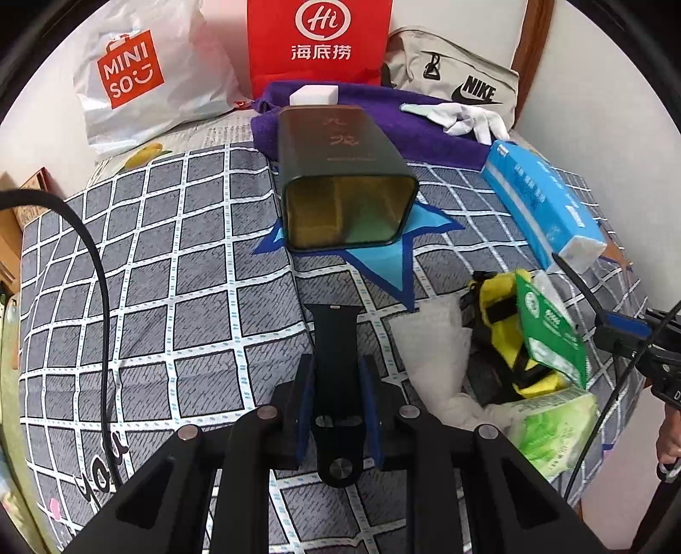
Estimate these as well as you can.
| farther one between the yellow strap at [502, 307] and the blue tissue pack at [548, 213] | the blue tissue pack |
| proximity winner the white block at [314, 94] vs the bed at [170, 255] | the bed |
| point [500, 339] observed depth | 13.0 cm |
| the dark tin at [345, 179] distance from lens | 13.1 cm |
